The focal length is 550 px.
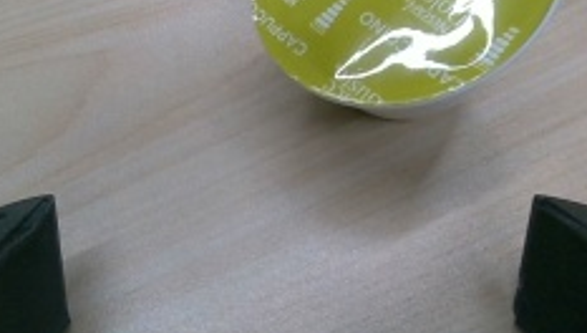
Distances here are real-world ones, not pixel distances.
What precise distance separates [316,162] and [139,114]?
0.042 m

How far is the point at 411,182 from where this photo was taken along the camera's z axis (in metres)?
0.122

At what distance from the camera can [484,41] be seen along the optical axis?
0.091m

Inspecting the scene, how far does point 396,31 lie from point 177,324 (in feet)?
0.218

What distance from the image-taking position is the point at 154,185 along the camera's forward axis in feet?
0.383

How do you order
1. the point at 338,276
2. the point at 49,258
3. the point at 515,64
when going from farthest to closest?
the point at 515,64 > the point at 338,276 > the point at 49,258

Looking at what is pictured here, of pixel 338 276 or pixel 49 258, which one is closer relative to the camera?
pixel 49 258

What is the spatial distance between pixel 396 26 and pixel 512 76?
0.185ft

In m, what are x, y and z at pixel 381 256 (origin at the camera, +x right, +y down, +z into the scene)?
(0.018, 0.018, 0.113)

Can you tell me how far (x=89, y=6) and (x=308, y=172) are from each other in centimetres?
7.4

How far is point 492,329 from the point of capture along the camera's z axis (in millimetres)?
108

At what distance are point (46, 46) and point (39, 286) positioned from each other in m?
0.076

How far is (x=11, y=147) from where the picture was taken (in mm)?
118

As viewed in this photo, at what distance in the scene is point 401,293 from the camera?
110mm

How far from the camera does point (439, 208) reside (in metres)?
0.120

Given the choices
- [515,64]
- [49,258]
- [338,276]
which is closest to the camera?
[49,258]

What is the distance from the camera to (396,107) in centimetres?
9.4

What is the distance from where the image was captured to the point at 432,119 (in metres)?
0.132

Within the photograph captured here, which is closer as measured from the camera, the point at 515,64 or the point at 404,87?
the point at 404,87

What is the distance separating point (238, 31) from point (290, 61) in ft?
0.153

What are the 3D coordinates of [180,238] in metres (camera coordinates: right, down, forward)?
(-0.024, 0.015, 0.111)

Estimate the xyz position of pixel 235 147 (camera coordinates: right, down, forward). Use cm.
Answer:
(-1.3, -0.4, 12.3)
